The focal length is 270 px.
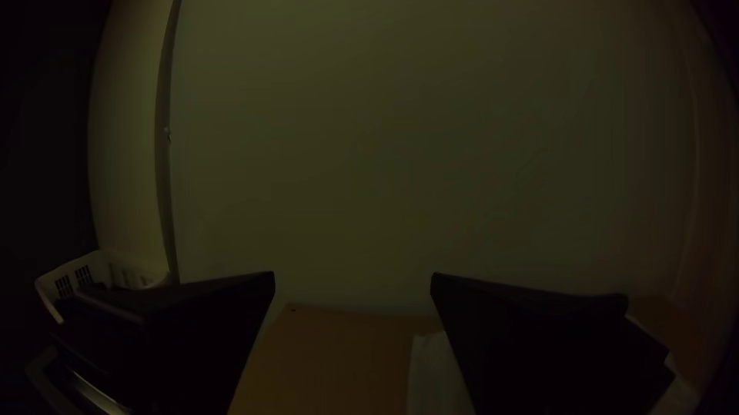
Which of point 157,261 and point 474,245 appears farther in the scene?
point 157,261

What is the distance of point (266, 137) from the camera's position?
0.522 metres

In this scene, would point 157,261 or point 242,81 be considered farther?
point 157,261

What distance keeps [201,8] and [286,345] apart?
85.1cm

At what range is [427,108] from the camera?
466 millimetres

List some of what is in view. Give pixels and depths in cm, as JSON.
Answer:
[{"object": "shirt", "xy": [436, 373], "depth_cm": 35.8}]

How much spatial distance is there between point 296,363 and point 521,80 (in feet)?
2.251

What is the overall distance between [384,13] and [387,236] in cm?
46.5

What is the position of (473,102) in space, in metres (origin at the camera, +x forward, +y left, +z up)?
(0.448, -0.234, 0.210)

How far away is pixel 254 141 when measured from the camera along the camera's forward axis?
52.8 centimetres

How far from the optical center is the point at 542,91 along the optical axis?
1.359 feet

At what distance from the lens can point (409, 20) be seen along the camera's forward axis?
1.399 feet

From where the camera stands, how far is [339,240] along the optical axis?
545 millimetres

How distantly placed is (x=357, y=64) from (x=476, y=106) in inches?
9.71

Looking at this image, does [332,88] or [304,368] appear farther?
[332,88]

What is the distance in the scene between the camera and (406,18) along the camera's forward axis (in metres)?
0.426

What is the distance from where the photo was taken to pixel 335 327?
0.492 meters

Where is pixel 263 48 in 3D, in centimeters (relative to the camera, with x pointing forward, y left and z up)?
(48.2, 19.5, 35.6)
